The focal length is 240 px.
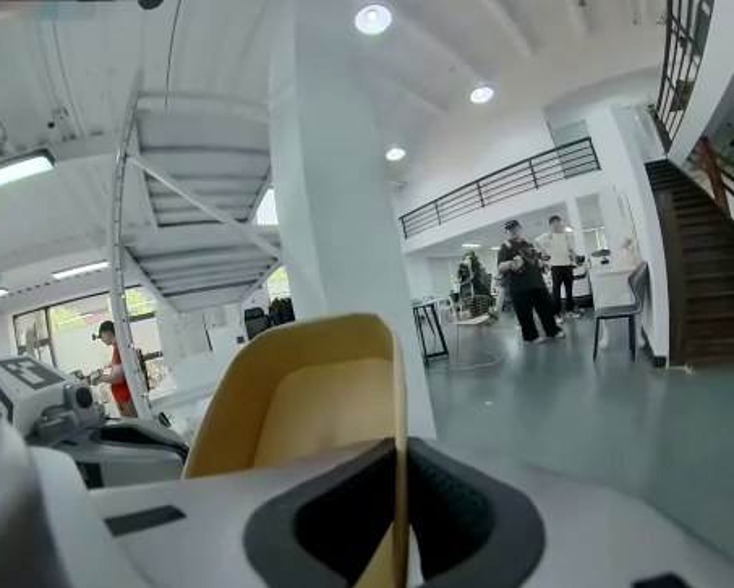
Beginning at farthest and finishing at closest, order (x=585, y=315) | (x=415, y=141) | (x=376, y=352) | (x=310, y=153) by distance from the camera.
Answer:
1. (x=415, y=141)
2. (x=585, y=315)
3. (x=310, y=153)
4. (x=376, y=352)

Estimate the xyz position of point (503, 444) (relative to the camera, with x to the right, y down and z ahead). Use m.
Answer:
(0.748, 0.846, 1.096)

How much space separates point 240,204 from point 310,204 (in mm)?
1046

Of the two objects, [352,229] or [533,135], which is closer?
[352,229]

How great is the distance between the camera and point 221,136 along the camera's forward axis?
2.595 ft

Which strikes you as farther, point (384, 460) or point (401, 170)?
point (401, 170)

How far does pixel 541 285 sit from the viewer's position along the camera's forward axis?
2.489m

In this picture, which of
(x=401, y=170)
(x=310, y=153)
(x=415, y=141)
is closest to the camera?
(x=310, y=153)

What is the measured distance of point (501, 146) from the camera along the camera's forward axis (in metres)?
4.486

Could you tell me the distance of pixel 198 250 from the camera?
31.16 inches

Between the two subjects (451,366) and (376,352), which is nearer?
(376,352)

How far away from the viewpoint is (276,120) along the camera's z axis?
644 mm

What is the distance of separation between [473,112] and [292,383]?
6.542 m

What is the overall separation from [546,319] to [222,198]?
3.351 meters

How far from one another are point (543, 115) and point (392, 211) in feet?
18.908

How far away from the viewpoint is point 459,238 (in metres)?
5.549

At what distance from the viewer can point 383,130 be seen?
4973 millimetres

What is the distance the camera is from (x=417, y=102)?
418.5 cm

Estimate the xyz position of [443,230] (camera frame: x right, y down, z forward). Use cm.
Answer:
(183.6, -157.6, 576.0)

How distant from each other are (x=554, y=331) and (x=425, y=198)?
463.0 centimetres

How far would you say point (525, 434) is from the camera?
3.609 ft

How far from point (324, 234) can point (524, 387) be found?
1.907 m

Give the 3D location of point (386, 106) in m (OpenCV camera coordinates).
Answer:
(0.280, -3.688, 4.219)
